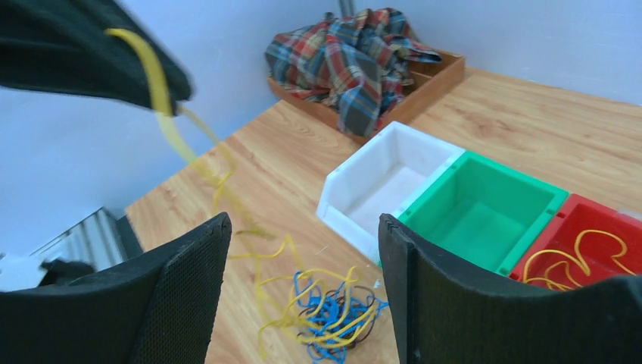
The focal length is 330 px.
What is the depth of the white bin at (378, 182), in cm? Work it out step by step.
True span ≈ 18.4 cm
Edge pixels: (341, 235), (419, 132)
Span in the image = √((419 − 341)² + (235 − 132)²) = 129 px
Distance = focal length × true span / span in the image = 330 × 18.4 / 129 = 47.1 cm
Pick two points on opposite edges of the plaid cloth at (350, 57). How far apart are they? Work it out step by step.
True span ≈ 21.2 cm
Edge pixels: (315, 25), (398, 101)
Span in the image = √((398 − 315)² + (101 − 25)²) = 113 px
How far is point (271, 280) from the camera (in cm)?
45.6
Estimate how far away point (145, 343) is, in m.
0.08
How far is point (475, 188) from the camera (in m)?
0.43
